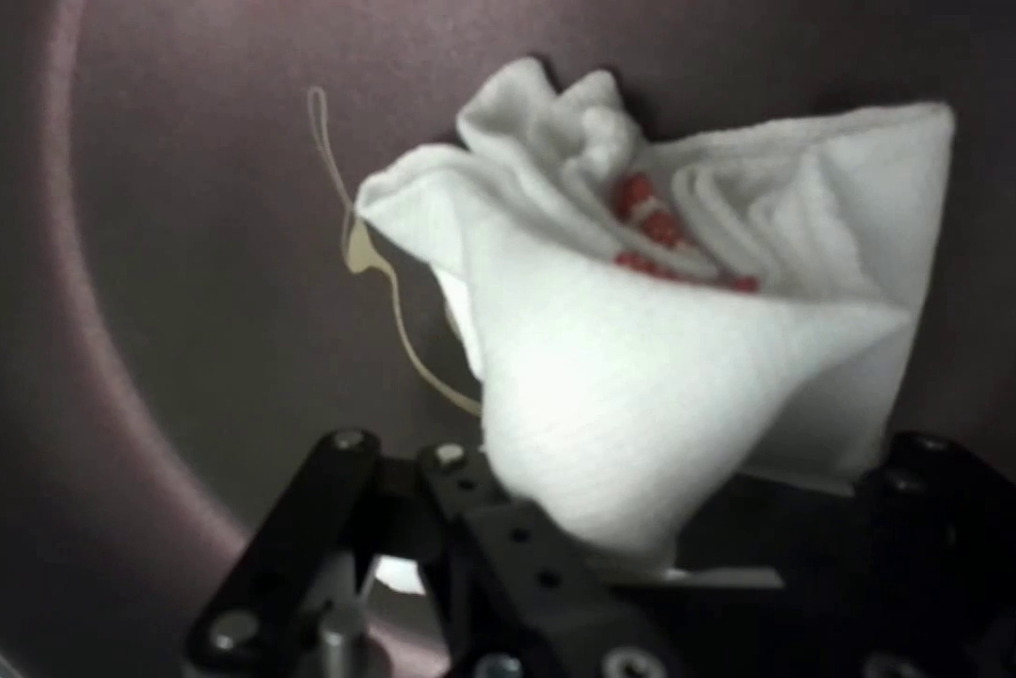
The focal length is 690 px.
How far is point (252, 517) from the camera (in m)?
0.209
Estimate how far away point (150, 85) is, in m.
0.159
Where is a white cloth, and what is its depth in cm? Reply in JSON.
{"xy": [645, 370], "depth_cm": 11.0}
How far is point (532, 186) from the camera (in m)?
0.127
